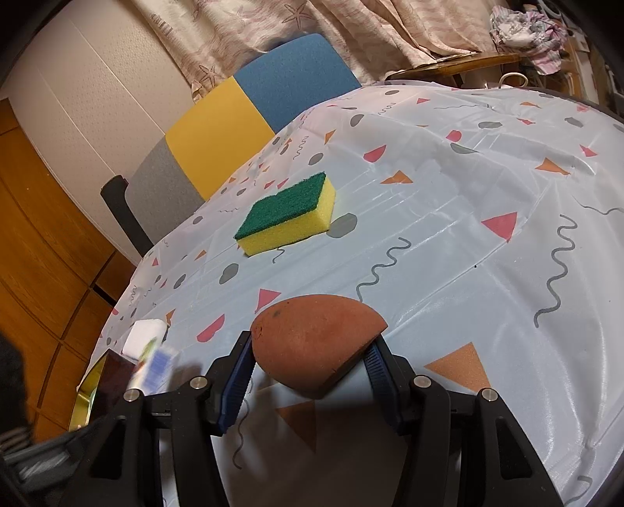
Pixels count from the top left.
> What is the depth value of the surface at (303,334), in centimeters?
9.3
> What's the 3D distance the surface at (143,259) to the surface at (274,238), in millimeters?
850
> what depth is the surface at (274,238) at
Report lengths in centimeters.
23.4
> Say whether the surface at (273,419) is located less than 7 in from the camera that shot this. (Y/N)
Y
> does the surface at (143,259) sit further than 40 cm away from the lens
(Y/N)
Y
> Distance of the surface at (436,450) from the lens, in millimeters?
43
